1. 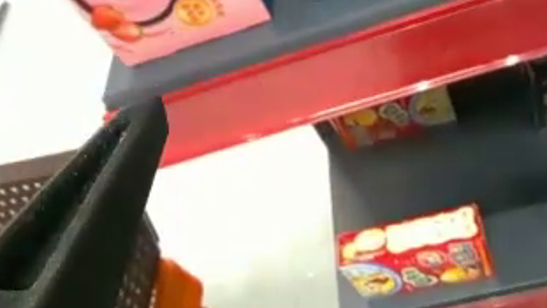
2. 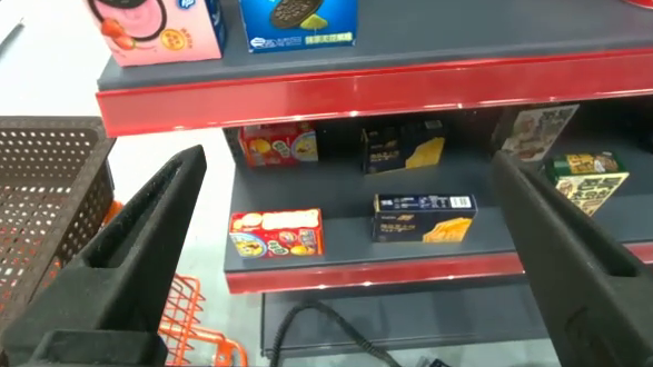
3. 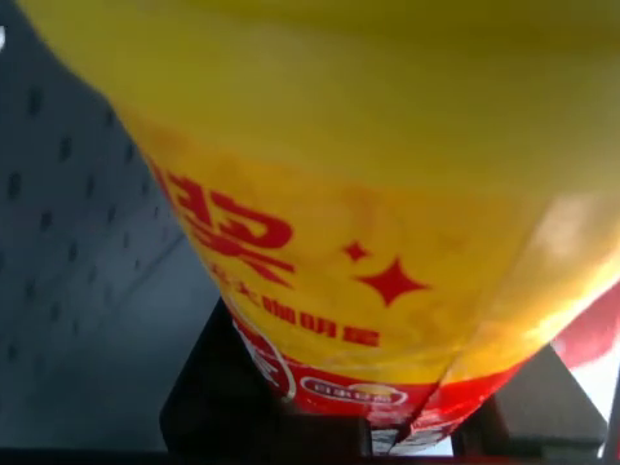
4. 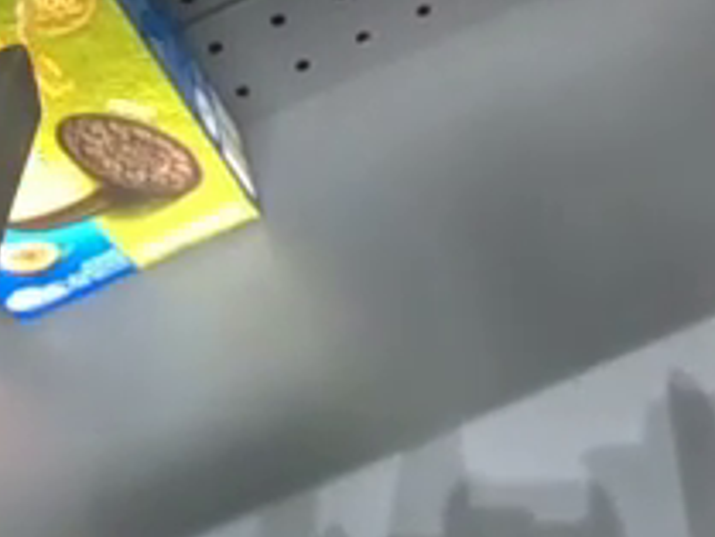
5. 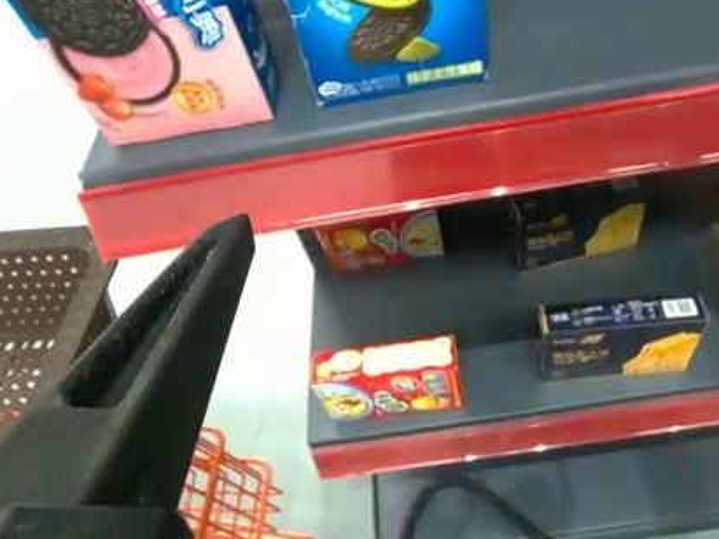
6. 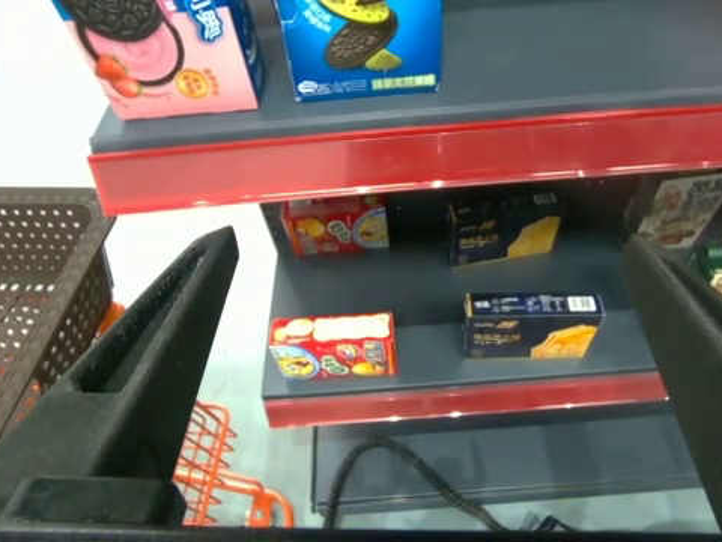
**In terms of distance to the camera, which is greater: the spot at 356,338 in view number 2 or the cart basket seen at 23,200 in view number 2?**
The spot at 356,338 in view number 2

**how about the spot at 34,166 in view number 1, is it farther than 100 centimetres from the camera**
No

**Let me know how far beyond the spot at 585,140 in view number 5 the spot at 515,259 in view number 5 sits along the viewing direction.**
48.0 centimetres

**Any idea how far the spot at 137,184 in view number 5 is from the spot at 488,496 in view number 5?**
91.3 centimetres

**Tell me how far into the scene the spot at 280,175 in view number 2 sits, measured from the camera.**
82.3 centimetres

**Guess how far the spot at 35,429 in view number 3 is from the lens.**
23.2 centimetres

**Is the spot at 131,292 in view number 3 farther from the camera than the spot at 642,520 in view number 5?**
No

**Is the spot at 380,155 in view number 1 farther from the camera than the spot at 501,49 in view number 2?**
Yes

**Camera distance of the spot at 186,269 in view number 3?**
28.6 centimetres

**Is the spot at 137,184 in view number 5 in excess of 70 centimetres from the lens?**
No

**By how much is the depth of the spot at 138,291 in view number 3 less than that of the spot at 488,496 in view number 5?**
75.2 centimetres

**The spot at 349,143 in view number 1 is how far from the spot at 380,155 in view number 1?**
5.2 centimetres

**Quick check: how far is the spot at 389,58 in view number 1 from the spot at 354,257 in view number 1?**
40.5 centimetres

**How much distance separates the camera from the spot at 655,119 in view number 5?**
27.5 centimetres

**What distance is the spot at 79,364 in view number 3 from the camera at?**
24.9 centimetres

